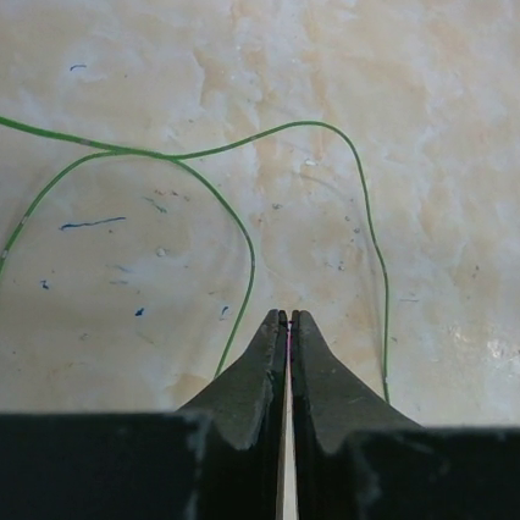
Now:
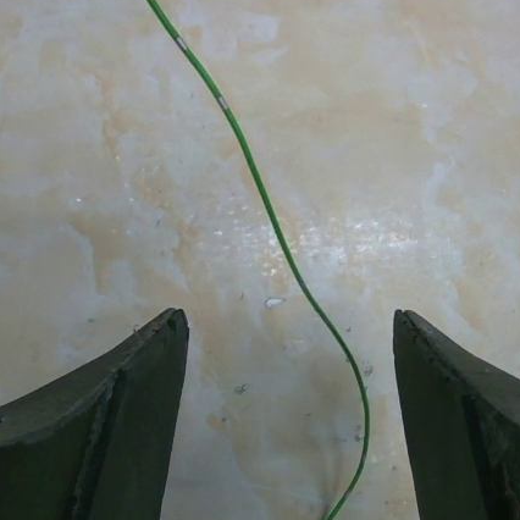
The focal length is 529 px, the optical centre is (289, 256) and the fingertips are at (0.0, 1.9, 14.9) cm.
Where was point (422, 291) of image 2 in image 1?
[402, 198]
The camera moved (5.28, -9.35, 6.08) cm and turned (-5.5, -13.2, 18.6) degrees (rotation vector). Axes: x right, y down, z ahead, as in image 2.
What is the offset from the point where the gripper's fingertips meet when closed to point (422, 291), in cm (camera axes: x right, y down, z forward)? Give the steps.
Match in image 1: (402, 198)
Lens distortion: small
Without the rotation = (402, 198) rotated by (5.5, 13.2, -18.6) degrees = (503, 83)
Shift in y = 83 - 291 = -208 px
Pixels from centre = 83 - 256 = -173 px
Depth = (focal length * move down - pixels from centre * move ahead) / shift = (529 * (-9.35) - (-173) * 6.08) / (-208) = (-4946.15 - (-1051.84)) / (-208) = -3894.31 / (-208) = 18.7 cm
Right of the camera = (x - centre x) * depth / focal length = (422 - 289) * 18.7 / 529 = 4.7 cm
Down from the camera = (y - centre y) * depth / focal length = (291 - 256) * 18.7 / 529 = 1.2 cm
From the fingertips = (right, down, depth) - fingertips = (4.7, 1.2, 18.7) - (0.0, 1.9, 14.9) = (4.7, -0.7, 3.8) cm
Between the fingers? no
